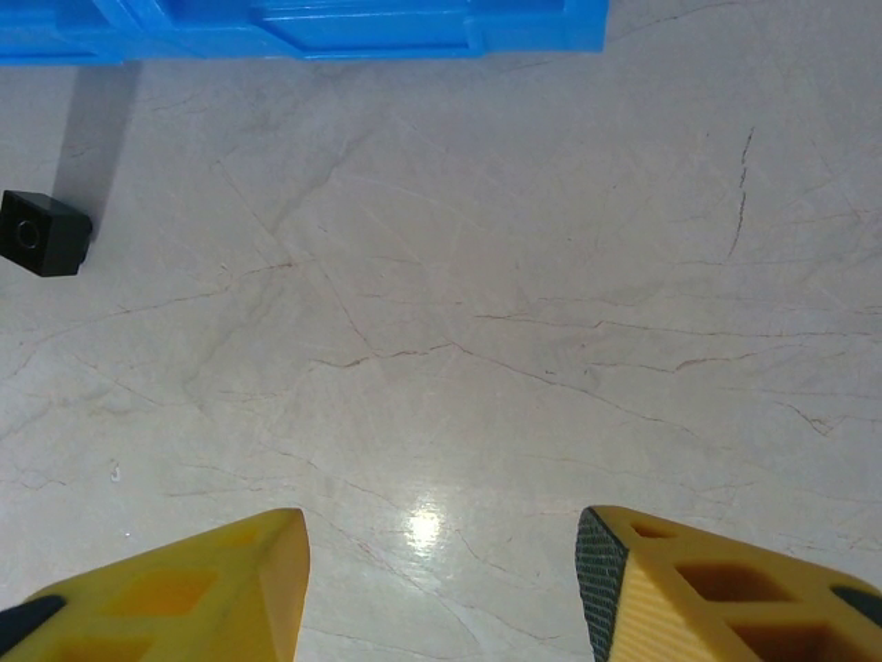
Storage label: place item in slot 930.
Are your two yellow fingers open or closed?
My two yellow fingers are open, with a wide gap between them.
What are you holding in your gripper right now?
Nothing, it's empty.
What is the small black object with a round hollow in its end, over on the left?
It looks like a small black toy building brick.
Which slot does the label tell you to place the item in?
The label says to place it in slot 930.
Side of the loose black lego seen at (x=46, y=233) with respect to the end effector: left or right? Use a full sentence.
To line up with the loose black lego seen at (x=46, y=233), the gripper must shift left.
